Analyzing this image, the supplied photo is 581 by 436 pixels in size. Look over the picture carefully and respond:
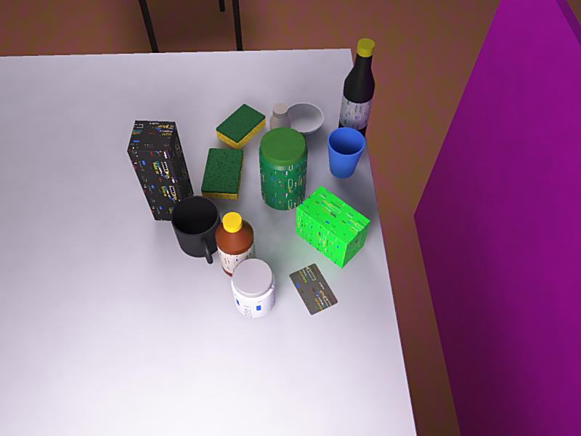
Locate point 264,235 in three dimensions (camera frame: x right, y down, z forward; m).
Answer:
(-0.049, 0.033, 0.943)

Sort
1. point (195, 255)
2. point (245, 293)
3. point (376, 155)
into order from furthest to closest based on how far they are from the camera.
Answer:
point (376, 155) > point (195, 255) > point (245, 293)

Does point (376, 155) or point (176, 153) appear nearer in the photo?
point (176, 153)

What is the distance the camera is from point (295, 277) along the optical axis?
2.942 feet

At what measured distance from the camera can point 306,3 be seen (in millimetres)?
2634

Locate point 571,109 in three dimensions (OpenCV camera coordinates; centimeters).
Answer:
(50.3, -19.5, 89.8)

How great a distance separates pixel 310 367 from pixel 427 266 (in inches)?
41.96

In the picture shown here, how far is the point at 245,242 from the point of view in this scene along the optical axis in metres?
0.81

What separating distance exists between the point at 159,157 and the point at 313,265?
0.33 metres

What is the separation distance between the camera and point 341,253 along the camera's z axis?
866 mm

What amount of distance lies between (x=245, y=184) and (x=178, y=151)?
0.19m

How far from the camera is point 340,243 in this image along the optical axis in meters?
0.85

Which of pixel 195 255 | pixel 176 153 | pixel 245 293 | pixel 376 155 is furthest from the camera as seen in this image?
pixel 376 155

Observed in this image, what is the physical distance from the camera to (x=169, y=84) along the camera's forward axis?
3.799 ft

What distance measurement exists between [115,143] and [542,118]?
873 mm

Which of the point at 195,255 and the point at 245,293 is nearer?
the point at 245,293

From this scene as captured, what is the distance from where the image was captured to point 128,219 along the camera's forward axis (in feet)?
3.15

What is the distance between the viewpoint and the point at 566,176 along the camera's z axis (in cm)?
92.1

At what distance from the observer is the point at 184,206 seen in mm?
904

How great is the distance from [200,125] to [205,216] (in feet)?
0.81

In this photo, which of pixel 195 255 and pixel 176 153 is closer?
pixel 176 153

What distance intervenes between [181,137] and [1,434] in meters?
0.62

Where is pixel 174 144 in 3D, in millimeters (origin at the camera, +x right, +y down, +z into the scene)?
(-191, -120, 824)
